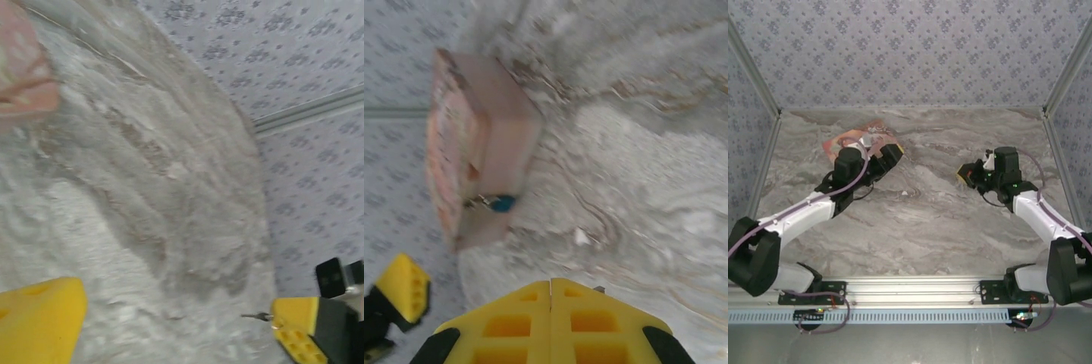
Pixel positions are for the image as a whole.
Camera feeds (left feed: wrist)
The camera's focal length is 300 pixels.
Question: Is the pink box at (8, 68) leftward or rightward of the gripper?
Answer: It's left for the pink box at (8, 68).

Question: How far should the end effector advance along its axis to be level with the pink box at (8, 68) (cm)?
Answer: 10.6 centimetres along the approach axis.

